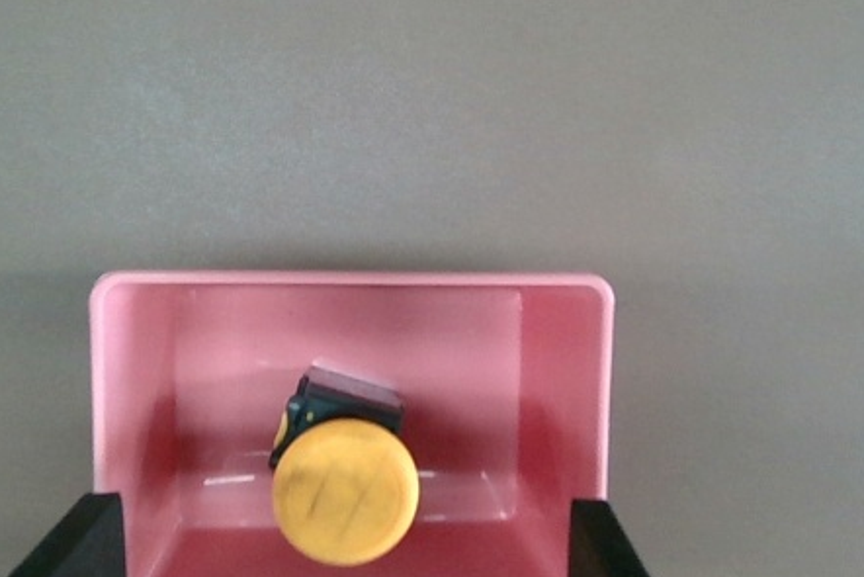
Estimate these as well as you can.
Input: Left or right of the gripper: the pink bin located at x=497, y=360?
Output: Right, that's it.
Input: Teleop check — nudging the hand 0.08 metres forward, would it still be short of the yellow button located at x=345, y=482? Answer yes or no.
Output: No
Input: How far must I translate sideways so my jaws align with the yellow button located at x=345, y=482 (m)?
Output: 0.004 metres left.
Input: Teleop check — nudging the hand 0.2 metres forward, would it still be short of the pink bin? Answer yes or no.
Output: No
